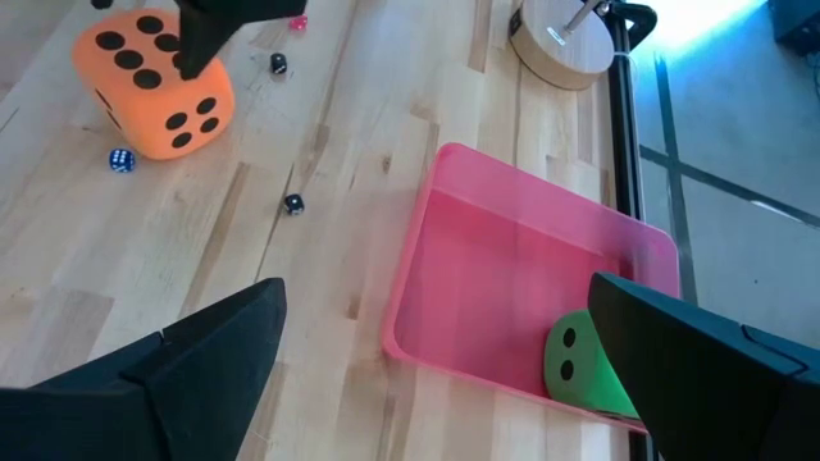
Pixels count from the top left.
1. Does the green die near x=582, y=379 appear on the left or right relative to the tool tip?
Easy: right.
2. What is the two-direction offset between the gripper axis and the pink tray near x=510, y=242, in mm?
To line the gripper up with the pink tray near x=510, y=242 in its own frame, it should move 91 millimetres to the right and 107 millimetres down.
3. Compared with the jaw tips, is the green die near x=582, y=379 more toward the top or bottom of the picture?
The green die near x=582, y=379 is nearer the bottom of the picture than the jaw tips.
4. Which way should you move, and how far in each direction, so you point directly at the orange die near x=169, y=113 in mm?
About 182 millimetres to the left and 28 millimetres up.
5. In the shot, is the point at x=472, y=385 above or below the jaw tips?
The point at x=472, y=385 appears below the jaw tips in the shot.
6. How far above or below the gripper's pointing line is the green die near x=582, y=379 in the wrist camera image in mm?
It's 172 millimetres down.
